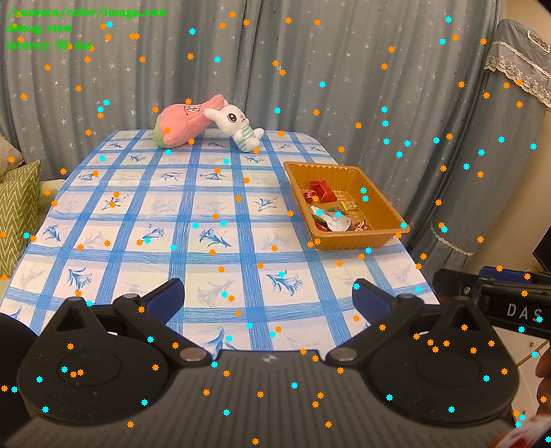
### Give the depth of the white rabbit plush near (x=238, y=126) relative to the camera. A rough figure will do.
720 mm

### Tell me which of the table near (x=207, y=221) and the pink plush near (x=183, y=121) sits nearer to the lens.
the table

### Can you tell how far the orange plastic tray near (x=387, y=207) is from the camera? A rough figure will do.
520 mm

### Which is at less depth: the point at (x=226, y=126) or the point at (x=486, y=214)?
the point at (x=226, y=126)

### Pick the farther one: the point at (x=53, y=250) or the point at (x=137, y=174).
the point at (x=137, y=174)

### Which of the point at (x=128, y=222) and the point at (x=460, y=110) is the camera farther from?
the point at (x=460, y=110)

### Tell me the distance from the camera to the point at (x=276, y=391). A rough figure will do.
48 mm

